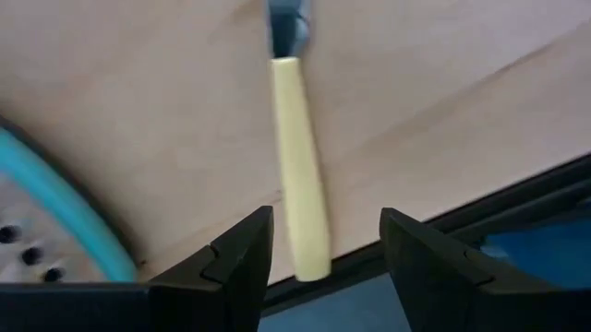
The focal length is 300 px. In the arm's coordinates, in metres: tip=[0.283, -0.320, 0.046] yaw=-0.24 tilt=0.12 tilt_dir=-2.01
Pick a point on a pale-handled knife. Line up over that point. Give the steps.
Pale-handled knife: at (300, 166)
Going straight down, the gripper lands at: (321, 185)
Offset right in the image ≈ -0.009 m
Offset up in the image ≈ 0.010 m
Image right, in the arm's axes = (cos(yaw), sin(yaw)) = (cos(-0.24), sin(-0.24)) = (0.971, -0.238)
Image up, in the arm's axes = (-sin(yaw), cos(yaw)) = (0.238, 0.971)
Move = offset right · image right + offset up · image up = -0.009 · (0.971, -0.238) + 0.010 · (0.238, 0.971) = (-0.006, 0.012) m
Target = tip + move = (0.283, -0.320) + (-0.006, 0.012) = (0.277, -0.308) m
Distance to move = √((-0.006)² + 0.012²) = 0.013 m
Lined up before moving (within 0.02 m)? 0.013 < 0.02, so yes
